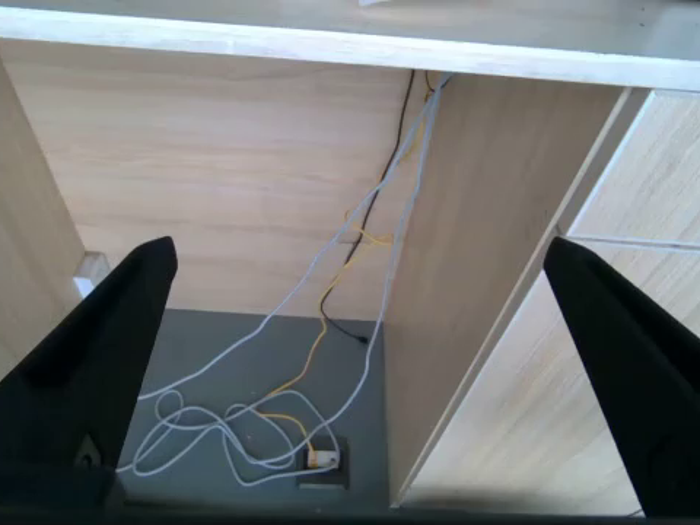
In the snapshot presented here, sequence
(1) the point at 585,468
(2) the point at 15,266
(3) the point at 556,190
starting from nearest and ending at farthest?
(3) the point at 556,190, (1) the point at 585,468, (2) the point at 15,266

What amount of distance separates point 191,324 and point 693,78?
3.846ft

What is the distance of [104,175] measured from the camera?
0.987 meters

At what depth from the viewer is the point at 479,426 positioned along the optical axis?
0.648 metres

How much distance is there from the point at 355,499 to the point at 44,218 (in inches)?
33.94

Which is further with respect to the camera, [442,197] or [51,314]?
[51,314]

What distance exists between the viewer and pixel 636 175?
1.121 ft

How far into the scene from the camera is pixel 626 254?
0.399 m

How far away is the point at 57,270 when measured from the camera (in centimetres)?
101.5

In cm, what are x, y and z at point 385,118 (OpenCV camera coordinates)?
(6.4, -25.3, 88.0)

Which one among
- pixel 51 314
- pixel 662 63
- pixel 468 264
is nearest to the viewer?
pixel 662 63

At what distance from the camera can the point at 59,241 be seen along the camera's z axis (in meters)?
1.017

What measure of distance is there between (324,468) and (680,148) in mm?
938

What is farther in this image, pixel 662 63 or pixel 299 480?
pixel 299 480

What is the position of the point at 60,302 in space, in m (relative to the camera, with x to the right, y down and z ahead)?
(-0.621, 0.087, 1.034)

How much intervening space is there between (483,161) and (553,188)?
0.199 metres

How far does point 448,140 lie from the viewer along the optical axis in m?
0.767

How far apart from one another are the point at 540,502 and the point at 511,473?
158 mm

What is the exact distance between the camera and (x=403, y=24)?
0.932ft

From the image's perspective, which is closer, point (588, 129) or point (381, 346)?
point (588, 129)

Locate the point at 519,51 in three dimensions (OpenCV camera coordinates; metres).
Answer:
(0.094, -0.116, 0.278)

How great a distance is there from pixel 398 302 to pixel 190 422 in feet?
1.791

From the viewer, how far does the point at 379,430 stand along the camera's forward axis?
1123 millimetres
